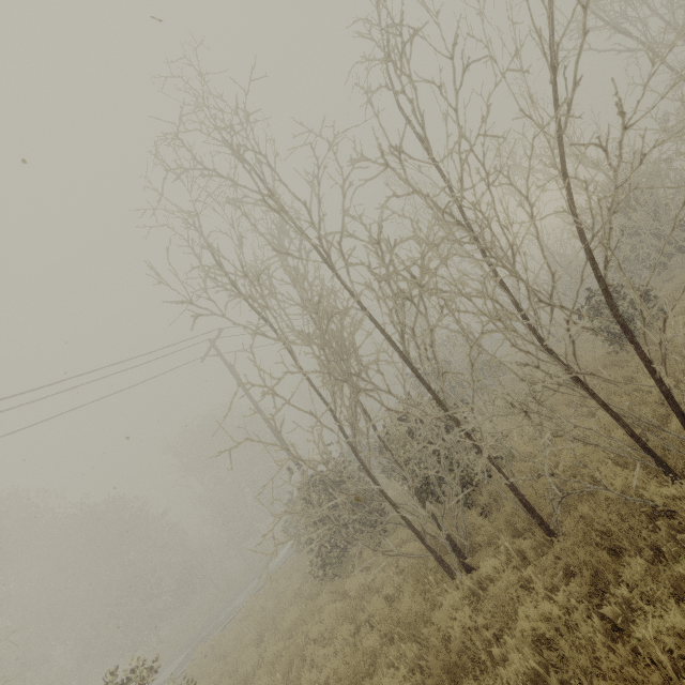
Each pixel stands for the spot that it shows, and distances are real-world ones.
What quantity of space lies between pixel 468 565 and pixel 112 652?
34.5m

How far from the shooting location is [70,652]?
24.1m

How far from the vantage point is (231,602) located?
21172 millimetres

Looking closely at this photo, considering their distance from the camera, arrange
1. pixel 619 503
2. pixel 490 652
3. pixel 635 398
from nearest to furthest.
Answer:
pixel 490 652 < pixel 619 503 < pixel 635 398

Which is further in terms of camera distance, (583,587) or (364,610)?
(364,610)

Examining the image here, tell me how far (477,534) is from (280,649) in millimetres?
6457

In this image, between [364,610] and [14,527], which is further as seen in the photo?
[14,527]

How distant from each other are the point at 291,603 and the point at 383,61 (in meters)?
16.0

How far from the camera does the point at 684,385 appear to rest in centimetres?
639

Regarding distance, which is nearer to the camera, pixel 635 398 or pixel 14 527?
pixel 635 398

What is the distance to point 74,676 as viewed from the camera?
23.4 meters

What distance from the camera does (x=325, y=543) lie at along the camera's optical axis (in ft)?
37.9

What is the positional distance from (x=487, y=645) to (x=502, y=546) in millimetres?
1572

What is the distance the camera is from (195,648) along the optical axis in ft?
57.4

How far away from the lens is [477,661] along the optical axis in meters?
4.74

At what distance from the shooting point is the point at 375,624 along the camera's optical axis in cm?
708

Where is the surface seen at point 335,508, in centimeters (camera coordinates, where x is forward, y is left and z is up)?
(1148, 23, -558)

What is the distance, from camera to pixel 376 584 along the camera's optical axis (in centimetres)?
877

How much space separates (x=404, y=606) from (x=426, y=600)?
537 millimetres

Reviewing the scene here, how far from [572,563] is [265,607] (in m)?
13.9

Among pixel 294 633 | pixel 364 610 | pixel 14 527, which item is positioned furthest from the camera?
pixel 14 527

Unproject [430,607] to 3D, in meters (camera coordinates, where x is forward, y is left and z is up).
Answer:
(6.32, -1.63, -4.89)

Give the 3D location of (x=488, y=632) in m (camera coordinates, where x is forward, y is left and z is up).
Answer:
(4.80, -2.05, -4.06)
